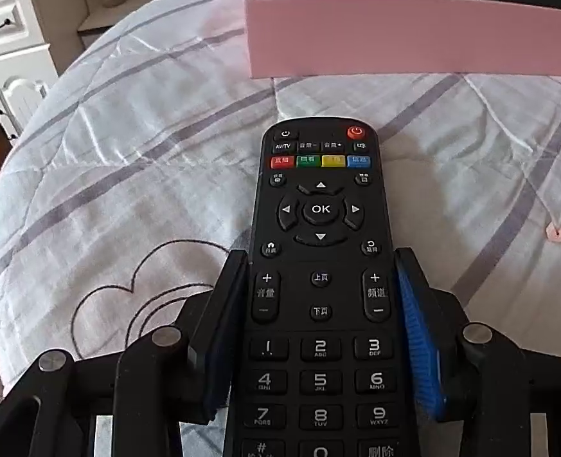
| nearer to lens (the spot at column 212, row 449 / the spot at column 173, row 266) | The spot at column 212, row 449. |
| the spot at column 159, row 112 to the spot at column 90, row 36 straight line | 966mm. |
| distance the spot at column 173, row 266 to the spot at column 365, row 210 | 64mm. |
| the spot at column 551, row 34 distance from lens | 168mm. |
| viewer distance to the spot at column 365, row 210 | 121mm. |
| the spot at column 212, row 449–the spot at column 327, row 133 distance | 113mm. |
